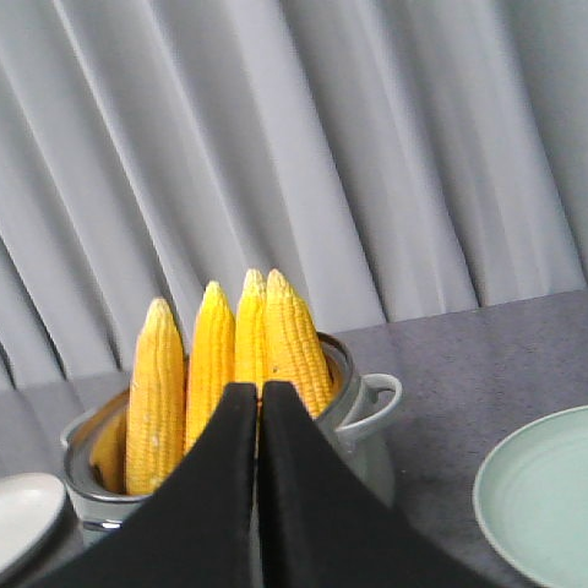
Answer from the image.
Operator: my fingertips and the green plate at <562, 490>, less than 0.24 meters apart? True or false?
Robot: False
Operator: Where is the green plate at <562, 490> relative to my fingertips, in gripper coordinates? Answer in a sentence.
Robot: Measured from the fingertips in the gripper frame, the green plate at <562, 490> lies 22.2 centimeters right, 23.4 centimeters down and 25.4 centimeters forward.
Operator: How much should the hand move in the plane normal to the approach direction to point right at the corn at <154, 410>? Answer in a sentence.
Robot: To line the gripper up with the corn at <154, 410> in its own frame, it should move 8.4 centimeters left and 22.1 centimeters down.
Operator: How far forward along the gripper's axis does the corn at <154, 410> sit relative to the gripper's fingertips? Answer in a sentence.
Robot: To be level with the corn at <154, 410>, the gripper must still advance 33.8 centimeters.
